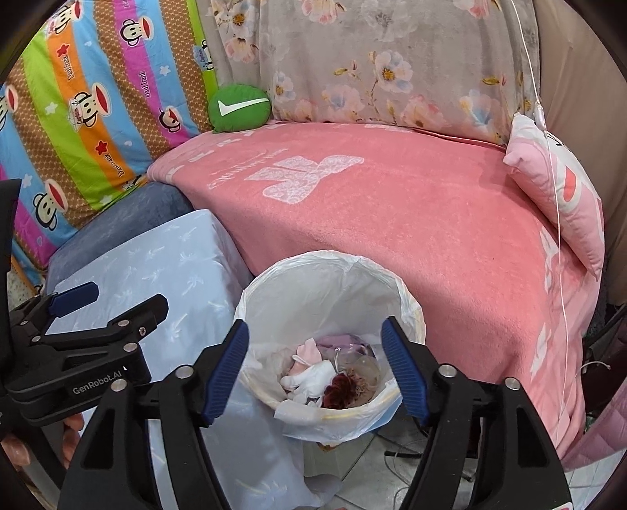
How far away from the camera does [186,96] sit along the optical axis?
0.904m

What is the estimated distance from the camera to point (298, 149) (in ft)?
2.296

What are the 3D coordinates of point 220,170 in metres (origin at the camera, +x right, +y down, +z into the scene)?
(-0.290, -0.285, 0.662)

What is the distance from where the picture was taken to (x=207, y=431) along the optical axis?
8.19 inches

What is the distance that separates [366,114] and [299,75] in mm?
365

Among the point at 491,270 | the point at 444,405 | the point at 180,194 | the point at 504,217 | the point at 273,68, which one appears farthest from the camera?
the point at 273,68

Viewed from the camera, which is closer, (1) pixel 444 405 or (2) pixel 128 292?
(1) pixel 444 405

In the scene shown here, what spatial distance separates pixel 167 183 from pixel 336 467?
4.268ft

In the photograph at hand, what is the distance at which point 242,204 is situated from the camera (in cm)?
50.2

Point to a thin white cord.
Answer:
(560, 250)

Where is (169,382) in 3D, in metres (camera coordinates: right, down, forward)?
(-0.051, 0.041, 0.066)

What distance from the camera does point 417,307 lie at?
0.940ft

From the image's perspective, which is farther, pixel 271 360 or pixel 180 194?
pixel 180 194

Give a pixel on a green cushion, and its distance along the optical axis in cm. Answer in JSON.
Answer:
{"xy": [239, 108], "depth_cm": 104.7}

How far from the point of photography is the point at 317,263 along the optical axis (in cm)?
38.0

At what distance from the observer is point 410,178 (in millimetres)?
482

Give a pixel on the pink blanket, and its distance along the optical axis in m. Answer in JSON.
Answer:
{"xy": [411, 220], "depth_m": 0.380}

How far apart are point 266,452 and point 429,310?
0.893 ft

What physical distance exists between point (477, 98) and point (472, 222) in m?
0.554

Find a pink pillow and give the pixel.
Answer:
(583, 222)

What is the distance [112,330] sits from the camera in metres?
0.085

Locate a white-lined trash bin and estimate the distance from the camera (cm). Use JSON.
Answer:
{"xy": [329, 258], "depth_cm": 37.3}
